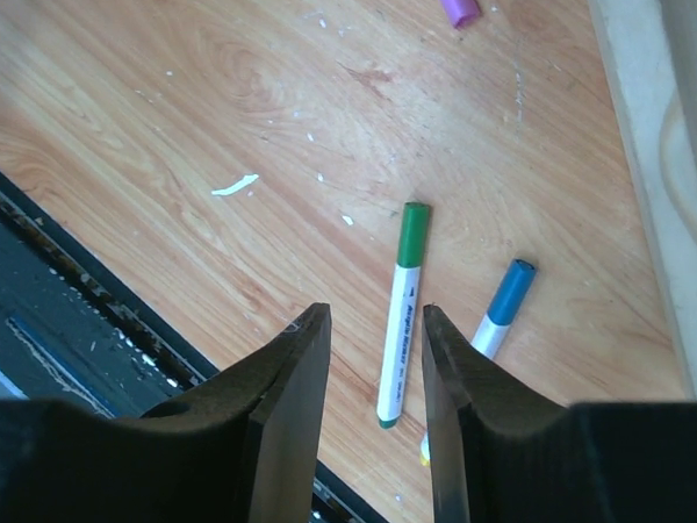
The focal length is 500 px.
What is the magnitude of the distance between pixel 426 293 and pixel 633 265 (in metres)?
0.10

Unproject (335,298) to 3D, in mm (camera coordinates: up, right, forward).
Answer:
(-20, -7, 275)

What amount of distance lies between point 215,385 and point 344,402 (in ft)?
0.69

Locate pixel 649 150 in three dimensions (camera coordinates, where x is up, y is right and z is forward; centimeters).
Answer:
(3.5, 9.5, 14.8)

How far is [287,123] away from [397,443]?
0.18 metres

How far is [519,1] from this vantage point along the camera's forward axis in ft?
0.66

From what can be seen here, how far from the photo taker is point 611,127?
0.643 ft

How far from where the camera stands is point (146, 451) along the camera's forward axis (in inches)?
1.82

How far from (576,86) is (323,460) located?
24.8 cm

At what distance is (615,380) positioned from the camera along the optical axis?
0.22m

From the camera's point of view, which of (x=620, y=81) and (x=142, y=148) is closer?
(x=620, y=81)

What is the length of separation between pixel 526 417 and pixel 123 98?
0.31m

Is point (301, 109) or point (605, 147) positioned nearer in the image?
point (605, 147)

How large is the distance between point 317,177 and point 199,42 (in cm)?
9.9

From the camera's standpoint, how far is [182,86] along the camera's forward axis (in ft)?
0.94

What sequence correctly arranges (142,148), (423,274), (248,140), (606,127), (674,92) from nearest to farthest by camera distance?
(674,92), (606,127), (423,274), (248,140), (142,148)

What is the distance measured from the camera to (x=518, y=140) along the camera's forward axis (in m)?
0.21

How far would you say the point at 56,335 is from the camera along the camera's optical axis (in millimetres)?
390

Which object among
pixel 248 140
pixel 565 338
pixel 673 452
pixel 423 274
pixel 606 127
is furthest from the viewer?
pixel 248 140

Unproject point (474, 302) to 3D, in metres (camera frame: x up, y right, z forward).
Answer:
(-0.020, 0.062, 0.241)

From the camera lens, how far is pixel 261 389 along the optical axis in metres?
0.09

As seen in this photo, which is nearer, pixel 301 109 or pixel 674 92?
pixel 674 92

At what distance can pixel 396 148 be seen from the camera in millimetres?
239
